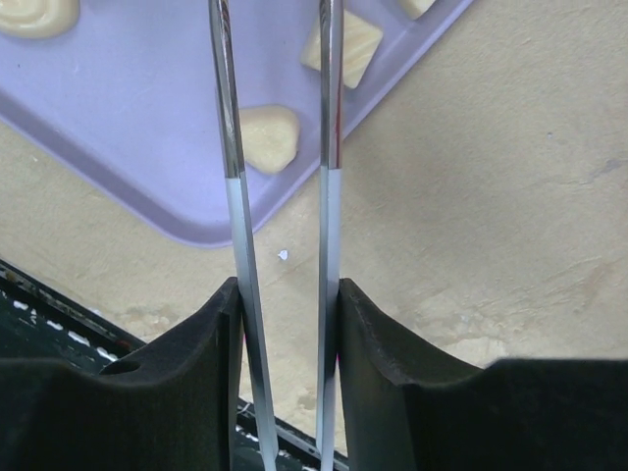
distance camera to the point at (114, 220)	0.209 metres
nearest to cam (the point at (330, 298)|the point at (604, 309))	The point at (330, 298)
range the point at (3, 407) to the point at (373, 95)	0.172 metres
the point at (373, 95) depth (from camera)	0.180 metres
lens-to-point at (260, 252) distance	0.221 metres
the point at (3, 407) camera range	0.031 metres
